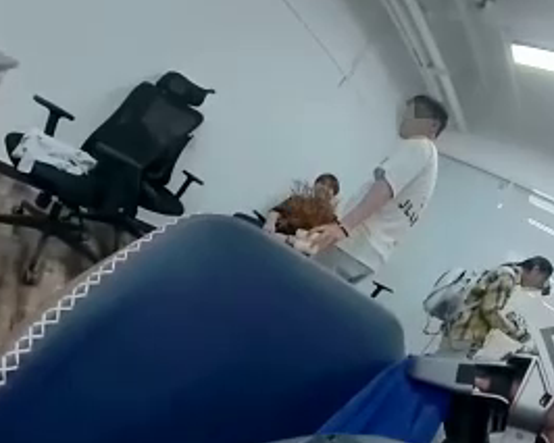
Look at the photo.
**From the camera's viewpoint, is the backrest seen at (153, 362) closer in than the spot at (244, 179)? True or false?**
true

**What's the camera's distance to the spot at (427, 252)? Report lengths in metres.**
Somewhere near 3.077 metres.

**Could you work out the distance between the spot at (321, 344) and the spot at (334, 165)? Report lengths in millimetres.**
My estimate is 3168 millimetres.

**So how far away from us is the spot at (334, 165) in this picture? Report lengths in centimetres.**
329.8 centimetres or so.

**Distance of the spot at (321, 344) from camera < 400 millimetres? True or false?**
true

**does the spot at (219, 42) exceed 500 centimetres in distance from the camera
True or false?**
false

